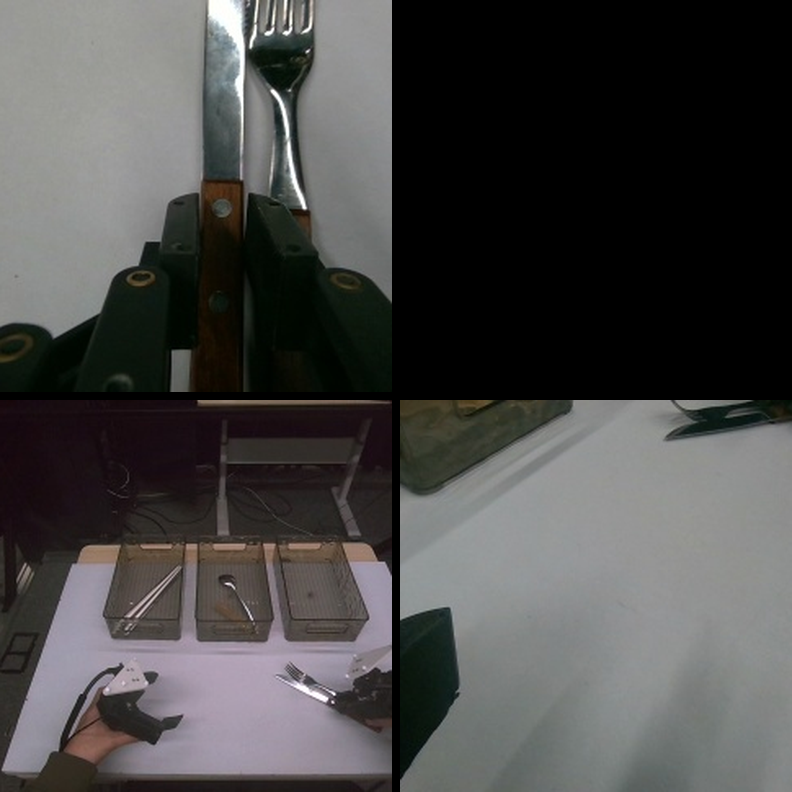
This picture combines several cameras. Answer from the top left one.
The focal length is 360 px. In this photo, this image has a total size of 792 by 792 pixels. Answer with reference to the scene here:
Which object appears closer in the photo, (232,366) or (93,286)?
(232,366)

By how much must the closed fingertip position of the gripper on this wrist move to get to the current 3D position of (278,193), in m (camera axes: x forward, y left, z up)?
(0.002, -0.020, 0.007)

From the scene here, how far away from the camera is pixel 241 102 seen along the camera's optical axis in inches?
4.72

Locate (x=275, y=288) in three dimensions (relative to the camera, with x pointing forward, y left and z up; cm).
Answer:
(7.3, -1.6, -1.9)

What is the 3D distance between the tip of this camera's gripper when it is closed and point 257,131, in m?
0.032

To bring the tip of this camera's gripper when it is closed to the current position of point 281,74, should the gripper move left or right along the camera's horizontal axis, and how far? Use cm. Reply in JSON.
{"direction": "right", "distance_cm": 2.3}

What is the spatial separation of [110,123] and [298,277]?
81 millimetres

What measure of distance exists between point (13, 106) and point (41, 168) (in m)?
0.026

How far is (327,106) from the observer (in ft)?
0.398

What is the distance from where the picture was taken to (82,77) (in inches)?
4.88

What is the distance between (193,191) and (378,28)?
9.2cm

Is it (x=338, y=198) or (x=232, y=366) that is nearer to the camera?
(x=232, y=366)

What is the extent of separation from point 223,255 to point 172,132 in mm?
49

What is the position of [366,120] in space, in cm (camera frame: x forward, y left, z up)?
(12.0, -5.7, 2.5)

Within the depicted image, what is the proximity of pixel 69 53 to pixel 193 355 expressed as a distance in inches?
4.25

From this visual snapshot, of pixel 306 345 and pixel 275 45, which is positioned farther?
pixel 275 45

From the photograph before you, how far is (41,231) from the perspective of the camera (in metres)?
0.114

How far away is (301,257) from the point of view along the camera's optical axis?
2.73 inches

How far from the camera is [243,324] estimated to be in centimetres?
9.1

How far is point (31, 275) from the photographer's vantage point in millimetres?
112

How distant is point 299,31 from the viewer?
12.5cm

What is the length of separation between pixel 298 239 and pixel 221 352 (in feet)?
0.114

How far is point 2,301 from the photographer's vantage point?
0.363 feet

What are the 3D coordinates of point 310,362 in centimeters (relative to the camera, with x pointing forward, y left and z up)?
(7.0, -2.2, -3.2)

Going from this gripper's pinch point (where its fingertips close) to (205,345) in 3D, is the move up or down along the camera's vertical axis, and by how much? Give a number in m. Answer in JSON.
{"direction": "down", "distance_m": 0.030}
